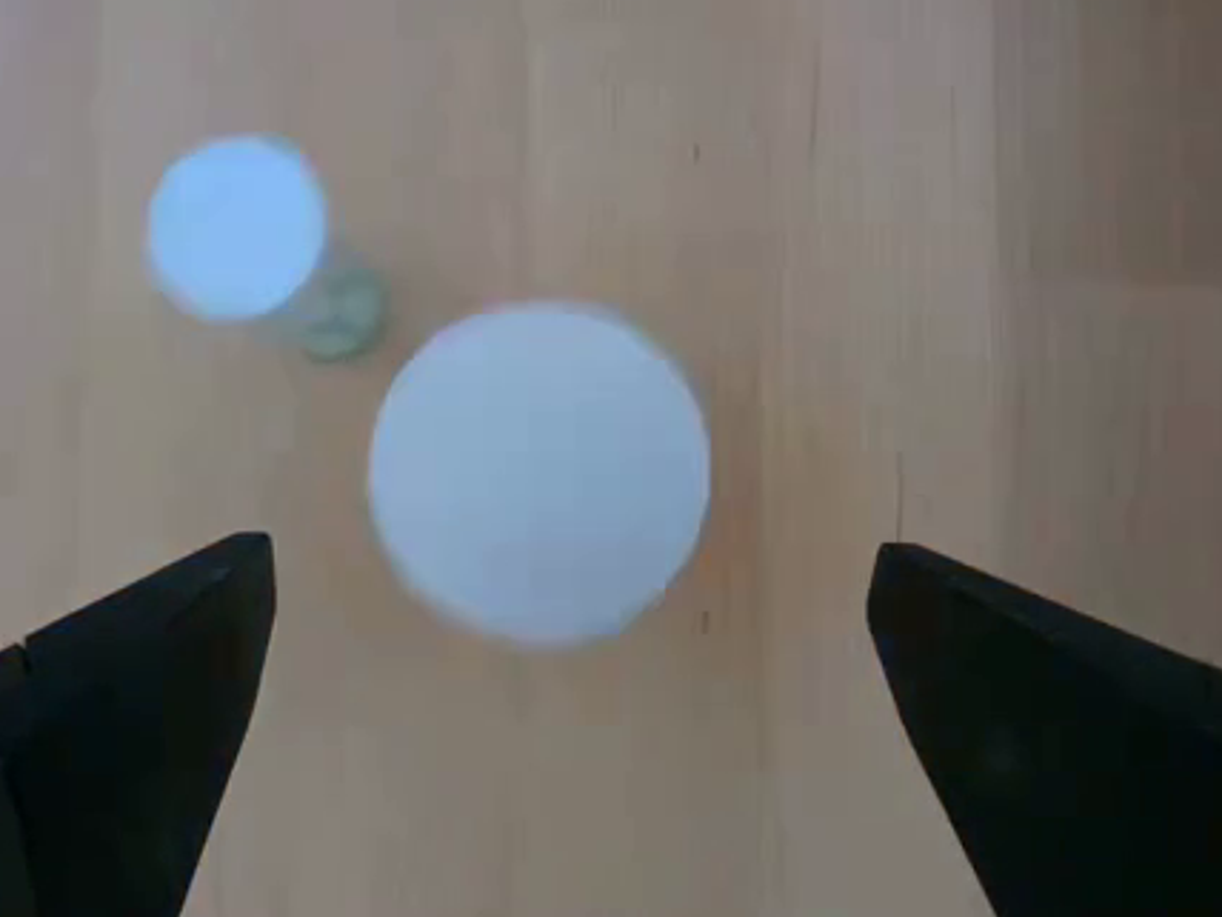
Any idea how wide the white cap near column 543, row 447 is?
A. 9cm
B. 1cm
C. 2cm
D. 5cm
D

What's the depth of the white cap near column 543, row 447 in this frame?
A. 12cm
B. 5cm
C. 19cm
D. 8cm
A

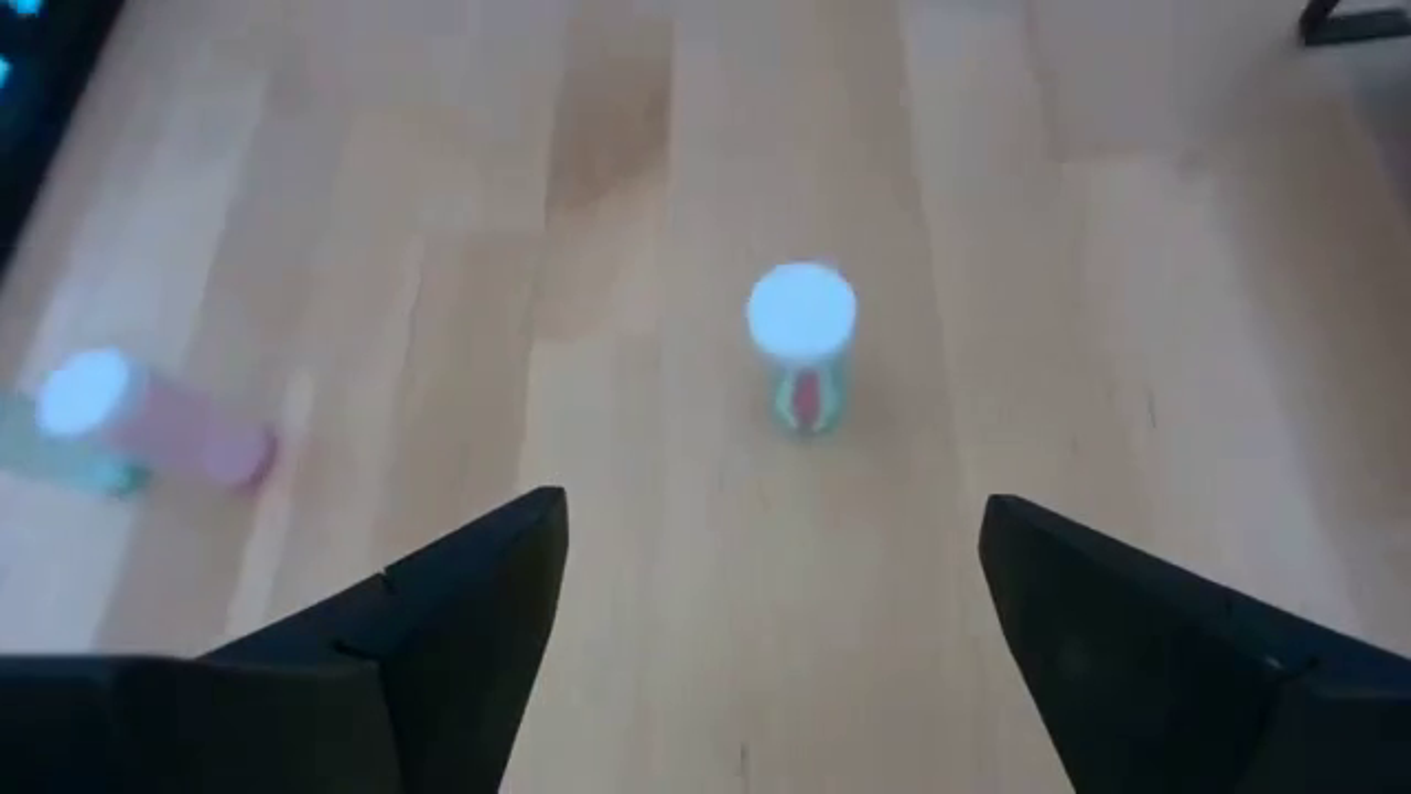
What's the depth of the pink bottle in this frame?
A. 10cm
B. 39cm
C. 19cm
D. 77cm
C

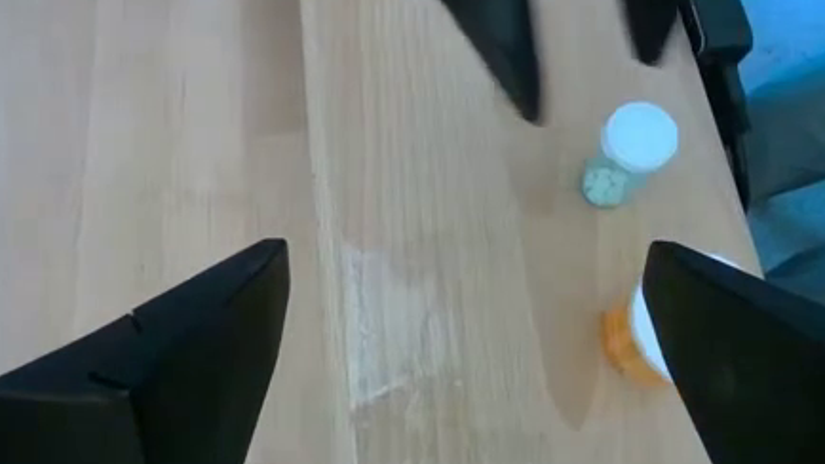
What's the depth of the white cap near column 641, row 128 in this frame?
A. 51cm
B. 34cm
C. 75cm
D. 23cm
D

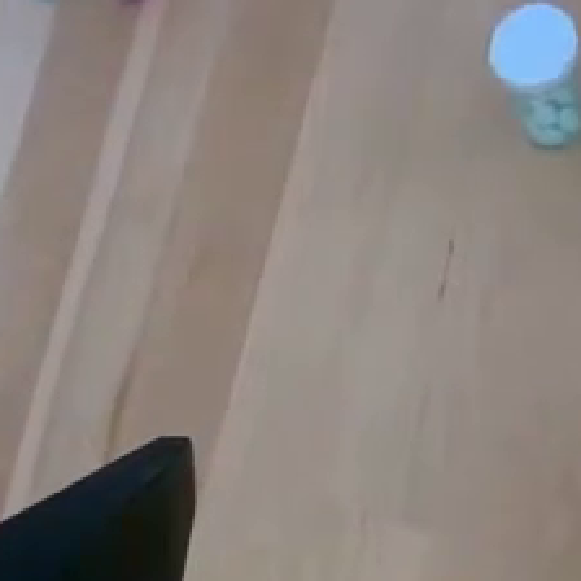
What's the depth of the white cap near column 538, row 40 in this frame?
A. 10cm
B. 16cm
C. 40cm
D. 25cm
D

